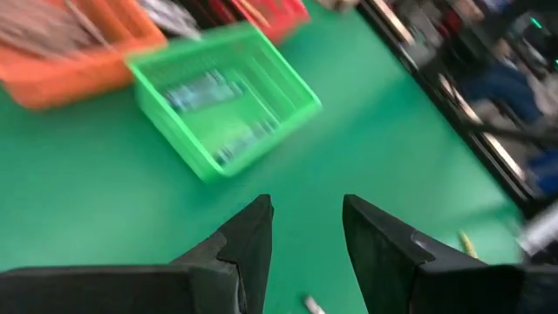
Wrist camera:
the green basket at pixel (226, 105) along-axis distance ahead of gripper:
211 millimetres
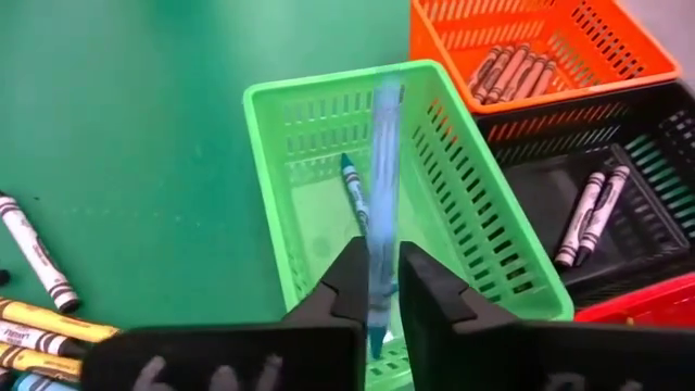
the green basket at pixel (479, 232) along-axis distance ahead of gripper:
72 millimetres
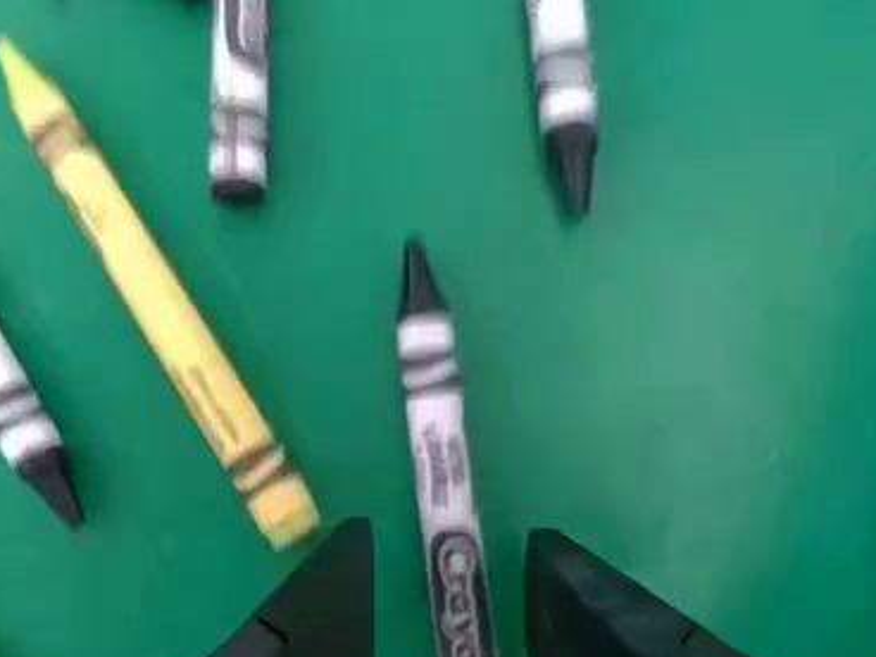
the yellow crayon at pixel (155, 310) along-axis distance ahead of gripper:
19 millimetres
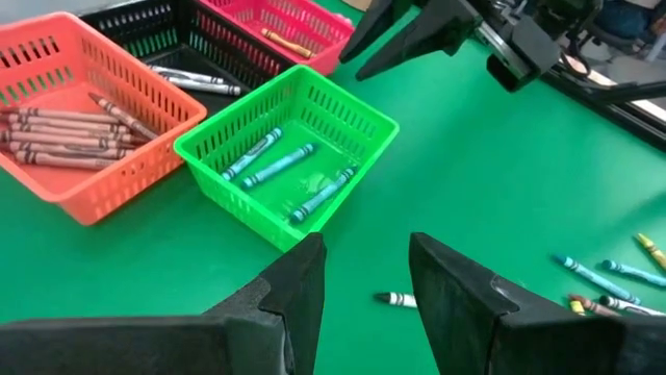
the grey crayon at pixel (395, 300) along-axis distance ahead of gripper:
121 millimetres
